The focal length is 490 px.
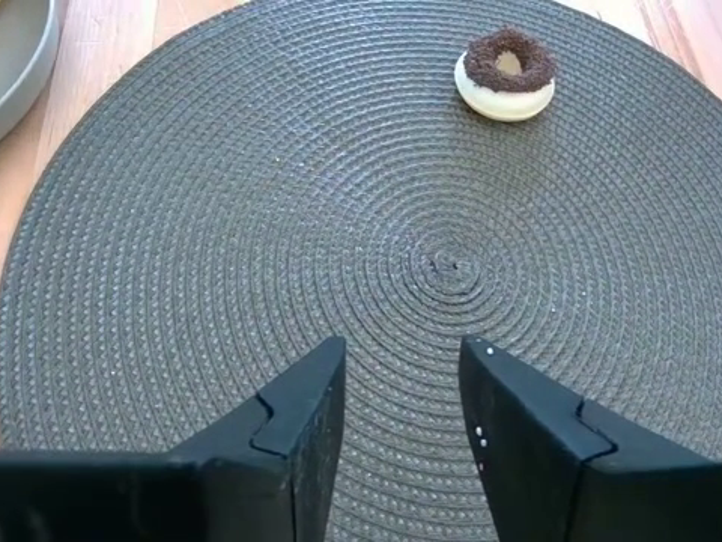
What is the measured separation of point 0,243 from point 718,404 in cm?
30.8

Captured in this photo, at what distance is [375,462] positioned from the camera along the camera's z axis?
181 mm

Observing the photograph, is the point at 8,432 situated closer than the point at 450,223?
Yes

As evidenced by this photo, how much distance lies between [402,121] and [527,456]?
0.20 m

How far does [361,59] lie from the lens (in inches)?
10.09

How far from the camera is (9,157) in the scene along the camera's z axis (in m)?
0.22

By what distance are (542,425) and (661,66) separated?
0.28 metres

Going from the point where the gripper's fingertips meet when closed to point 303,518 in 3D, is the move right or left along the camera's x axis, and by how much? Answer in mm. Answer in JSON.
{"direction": "left", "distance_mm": 17}

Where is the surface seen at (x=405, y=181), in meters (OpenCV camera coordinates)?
(0.021, -0.042, 0.229)

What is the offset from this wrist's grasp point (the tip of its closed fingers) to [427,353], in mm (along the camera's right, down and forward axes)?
(17, 13, 89)

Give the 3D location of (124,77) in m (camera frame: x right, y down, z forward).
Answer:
(-0.118, -0.096, 0.241)

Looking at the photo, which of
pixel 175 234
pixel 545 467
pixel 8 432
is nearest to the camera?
pixel 545 467

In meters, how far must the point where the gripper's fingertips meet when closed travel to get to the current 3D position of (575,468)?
0.05

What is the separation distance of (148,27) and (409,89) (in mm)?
142

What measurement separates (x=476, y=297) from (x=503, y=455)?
131mm

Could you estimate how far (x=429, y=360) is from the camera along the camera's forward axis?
19.7 centimetres

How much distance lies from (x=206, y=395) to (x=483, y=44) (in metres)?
0.21

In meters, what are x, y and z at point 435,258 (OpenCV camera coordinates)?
(0.033, -0.006, 0.215)

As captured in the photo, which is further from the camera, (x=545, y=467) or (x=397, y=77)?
(x=397, y=77)

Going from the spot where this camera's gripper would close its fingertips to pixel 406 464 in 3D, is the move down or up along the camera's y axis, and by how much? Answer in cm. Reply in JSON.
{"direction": "down", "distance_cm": 5.2}

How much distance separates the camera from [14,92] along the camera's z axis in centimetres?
21.4

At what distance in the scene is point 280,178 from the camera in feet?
0.74

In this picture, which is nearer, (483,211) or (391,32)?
(483,211)

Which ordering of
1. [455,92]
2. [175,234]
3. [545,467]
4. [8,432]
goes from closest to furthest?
[545,467], [8,432], [175,234], [455,92]

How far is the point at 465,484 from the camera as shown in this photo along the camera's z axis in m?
0.18

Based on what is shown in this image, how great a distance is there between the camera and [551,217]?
22.7cm

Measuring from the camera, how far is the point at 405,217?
222 millimetres
